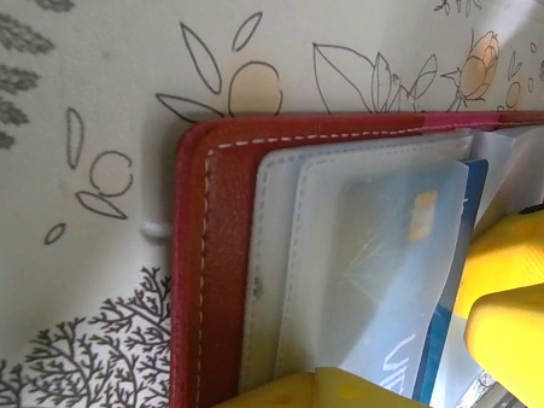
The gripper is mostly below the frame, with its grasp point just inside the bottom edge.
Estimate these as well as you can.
in-plane offset from the gripper axis to the holder located at 211,256 ... left by 1.6 cm, up by 3.6 cm
range to the holder located at 211,256 ... 7.1 cm
